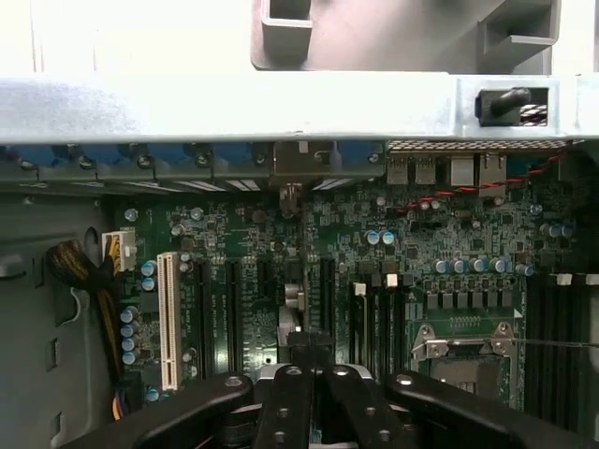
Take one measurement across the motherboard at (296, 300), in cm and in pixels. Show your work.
Physical size ≈ 27.3 cm
Edges: (122, 310), (526, 289)
Size in pixels = √((526 - 122)² + (310 - 289)²) = 405 px
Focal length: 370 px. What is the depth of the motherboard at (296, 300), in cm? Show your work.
Distance from the camera = focal length × physical size / size in pixels = 370 × 27.3 / 405 = 24.9 cm
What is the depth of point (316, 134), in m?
0.093
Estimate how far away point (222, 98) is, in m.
0.090
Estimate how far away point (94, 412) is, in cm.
21.8
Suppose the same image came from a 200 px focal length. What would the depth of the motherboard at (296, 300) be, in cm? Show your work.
Distance from the camera = focal length × physical size / size in pixels = 200 × 27.3 / 405 = 13.5 cm
